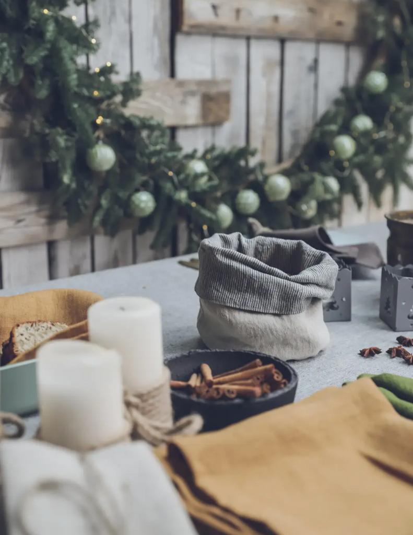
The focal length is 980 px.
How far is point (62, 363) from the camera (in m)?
0.77
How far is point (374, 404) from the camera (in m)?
0.91
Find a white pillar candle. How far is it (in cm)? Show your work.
Location: (79, 394)
Edges: (67, 339), (92, 448)
Size in the image = sqrt((92 - 67)^2 + (448 - 339)^2) = 112 px
Physical size: about 8.8 cm
Depth = focal length * physical size / size in the image = 980 * 8.8 / 112 = 77.0 cm
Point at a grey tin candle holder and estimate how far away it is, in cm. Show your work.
Location: (340, 296)
Edges: (335, 321), (345, 264)
Size in the image = sqrt((345 - 335)^2 + (321 - 264)^2) = 58 px
Physical size: about 7.6 cm
Depth = focal length * physical size / size in the image = 980 * 7.6 / 58 = 128.4 cm
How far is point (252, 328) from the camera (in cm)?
108.6
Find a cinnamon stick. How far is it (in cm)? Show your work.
Location: (245, 374)
Edges: (213, 382), (274, 368)
Size in the image = sqrt((274 - 213)^2 + (382 - 368)^2) = 63 px
Physical size: about 6.2 cm
Depth = focal length * physical size / size in the image = 980 * 6.2 / 63 = 96.4 cm
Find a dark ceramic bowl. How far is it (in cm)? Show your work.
Location: (225, 407)
Edges: (172, 390), (296, 388)
Size in the image = sqrt((296 - 172)^2 + (390 - 388)^2) = 124 px
Physical size: about 11.8 cm
Depth = focal length * physical size / size in the image = 980 * 11.8 / 124 = 93.3 cm
